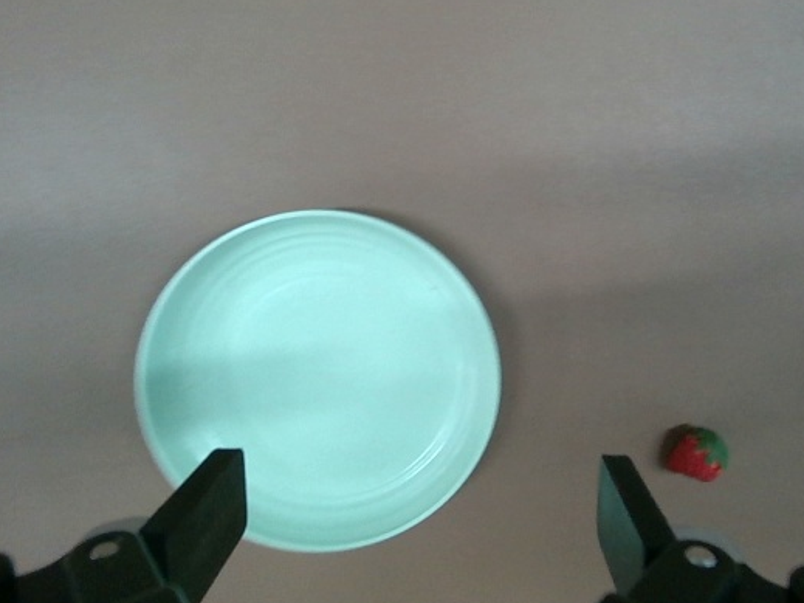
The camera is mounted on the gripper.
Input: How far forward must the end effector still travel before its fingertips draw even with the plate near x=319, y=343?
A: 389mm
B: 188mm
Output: B
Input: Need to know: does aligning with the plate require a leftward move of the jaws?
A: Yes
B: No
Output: A
